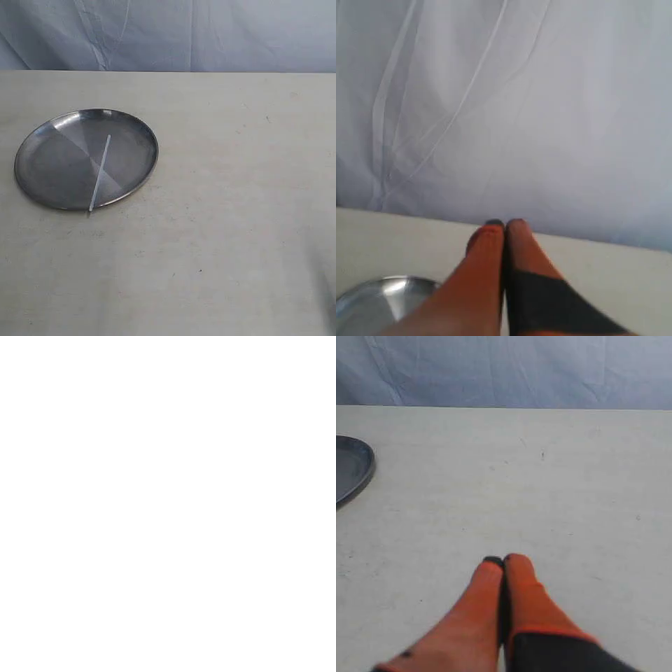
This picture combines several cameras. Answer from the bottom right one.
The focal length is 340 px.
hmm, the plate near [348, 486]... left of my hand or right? left
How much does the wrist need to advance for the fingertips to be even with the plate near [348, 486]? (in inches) approx. 14.2 inches
